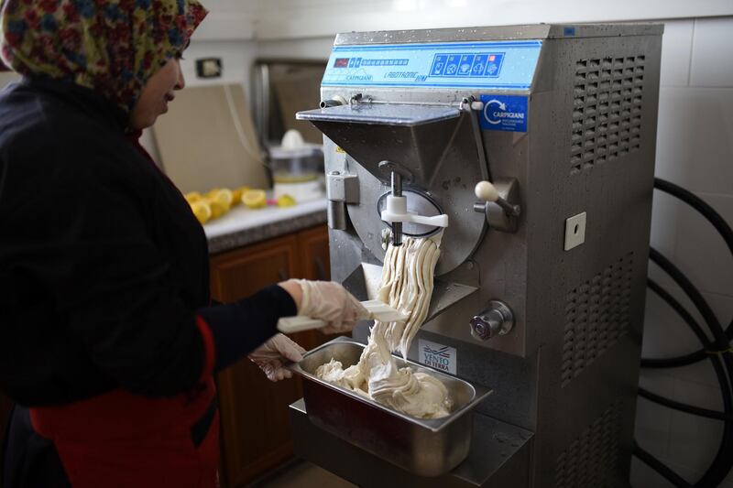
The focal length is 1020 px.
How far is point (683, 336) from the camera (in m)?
2.475
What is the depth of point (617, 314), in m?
2.199
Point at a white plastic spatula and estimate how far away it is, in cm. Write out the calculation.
Position in the image: (316, 323)
Opposite edges: (278, 326), (408, 315)
Apparent span = √((408 - 278)² + (326 - 315)²) = 130 px
Real span ≈ 23.9 cm
Distance = focal length × real span / apparent span = 1020 × 23.9 / 130 = 187.5 cm
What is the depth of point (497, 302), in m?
1.882
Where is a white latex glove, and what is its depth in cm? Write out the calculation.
Position in the image: (331, 306)
Opposite edges: (297, 280), (357, 320)
Apparent span = √((357 - 297)² + (320 - 280)²) = 72 px
Real span ≈ 12.8 cm
Distance = focal length × real span / apparent span = 1020 × 12.8 / 72 = 181.3 cm
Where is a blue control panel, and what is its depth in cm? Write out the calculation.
Position in the image: (435, 64)
Opposite edges: (327, 66), (536, 62)
Apparent span = √((536 - 327)² + (66 - 62)²) = 209 px
Real span ≈ 38.5 cm
Distance = focal length × real span / apparent span = 1020 × 38.5 / 209 = 187.9 cm
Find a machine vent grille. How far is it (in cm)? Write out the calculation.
Position in the image: (596, 316)
Opposite edges: (563, 386), (629, 253)
Apparent span = √((629 - 563)² + (386 - 253)²) = 148 px
Real span ≈ 30.7 cm
Distance = focal length × real span / apparent span = 1020 × 30.7 / 148 = 211.6 cm
